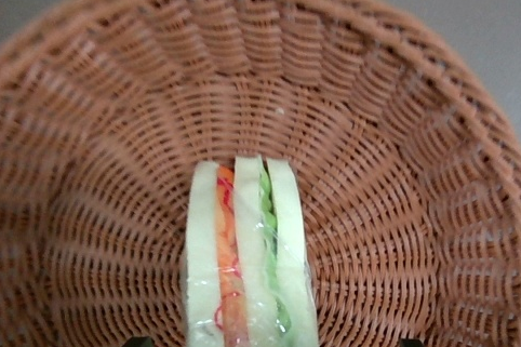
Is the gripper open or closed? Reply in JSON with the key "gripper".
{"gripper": "open"}
Find the gripper displacement, left-right and up-down in the camera view, that aligns it with the sandwich located at column 248, row 320. [inches] Reply in plain English.
Translate 0.4 inches to the left and 0.5 inches up.
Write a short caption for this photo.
Wrapped sandwich in a brown wicker basket
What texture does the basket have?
Woven, wicker-like
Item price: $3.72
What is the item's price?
$3.72
